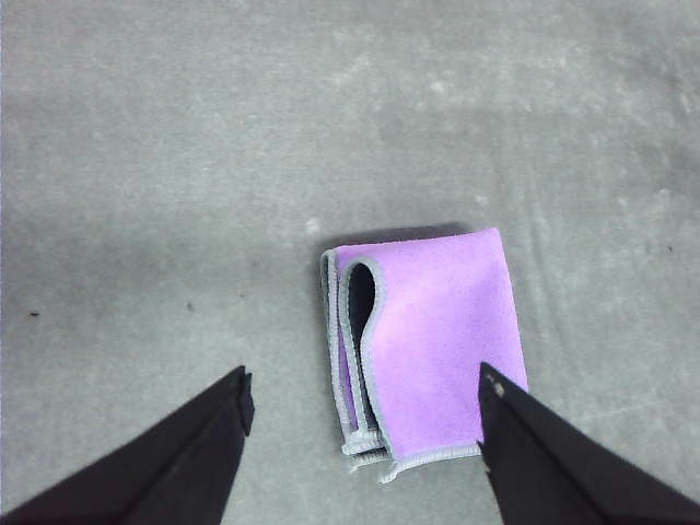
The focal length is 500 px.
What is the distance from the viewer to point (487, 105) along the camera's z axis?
0.377 metres

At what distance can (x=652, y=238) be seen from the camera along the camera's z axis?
0.399m

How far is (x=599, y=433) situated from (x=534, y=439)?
11.58 inches

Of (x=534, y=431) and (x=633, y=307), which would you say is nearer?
(x=534, y=431)

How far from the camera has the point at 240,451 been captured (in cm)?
11.4

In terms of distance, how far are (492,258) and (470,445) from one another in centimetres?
11.7

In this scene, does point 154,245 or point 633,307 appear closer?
point 154,245

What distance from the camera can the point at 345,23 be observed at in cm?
35.4

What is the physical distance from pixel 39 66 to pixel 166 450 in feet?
0.937

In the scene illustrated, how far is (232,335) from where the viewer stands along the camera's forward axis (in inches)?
11.06

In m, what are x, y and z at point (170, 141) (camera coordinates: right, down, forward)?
(-0.115, -0.071, 0.295)

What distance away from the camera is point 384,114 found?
0.346 metres

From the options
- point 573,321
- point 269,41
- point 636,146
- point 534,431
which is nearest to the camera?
point 534,431

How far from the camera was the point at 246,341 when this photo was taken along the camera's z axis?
28.3cm

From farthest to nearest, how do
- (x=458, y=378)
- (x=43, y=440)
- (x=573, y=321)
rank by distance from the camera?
1. (x=573, y=321)
2. (x=458, y=378)
3. (x=43, y=440)

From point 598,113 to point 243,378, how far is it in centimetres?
39.9

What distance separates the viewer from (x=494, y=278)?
32.4 centimetres

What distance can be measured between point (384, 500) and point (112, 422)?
0.504 feet

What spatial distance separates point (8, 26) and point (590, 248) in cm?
40.4

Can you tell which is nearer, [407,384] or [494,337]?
[407,384]

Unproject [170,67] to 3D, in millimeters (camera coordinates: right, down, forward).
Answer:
(-119, -119, 306)

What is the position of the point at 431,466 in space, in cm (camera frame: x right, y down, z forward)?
(4.1, 12.4, 30.1)

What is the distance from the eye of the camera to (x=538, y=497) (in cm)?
8.9
